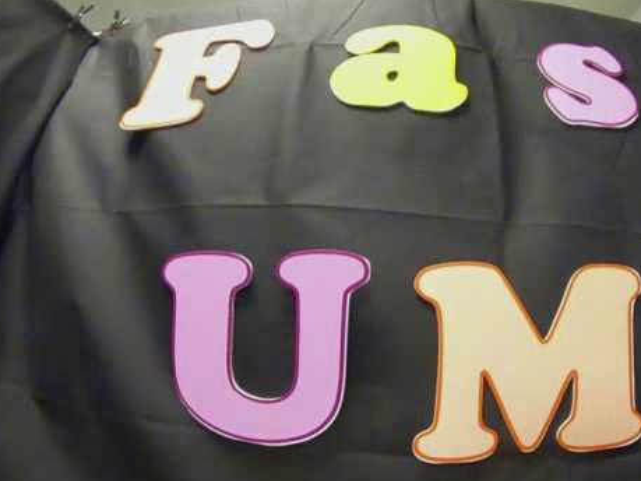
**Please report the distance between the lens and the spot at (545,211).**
59.8 cm.

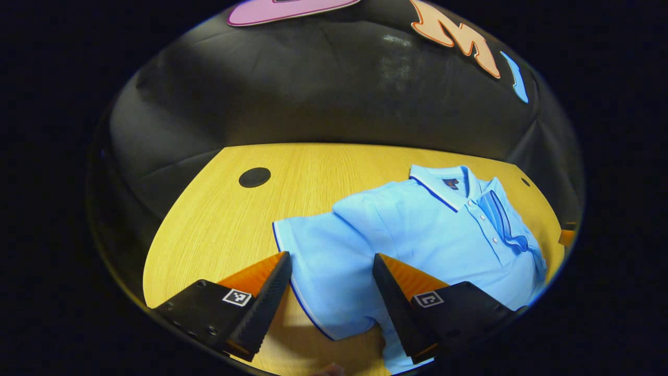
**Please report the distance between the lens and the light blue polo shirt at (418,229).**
17.5 cm.

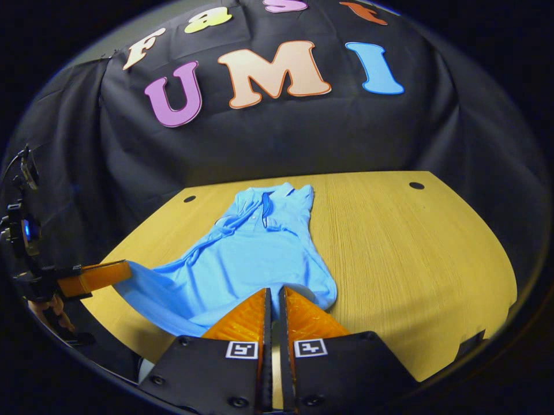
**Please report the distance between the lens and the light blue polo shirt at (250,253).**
36.1 cm.

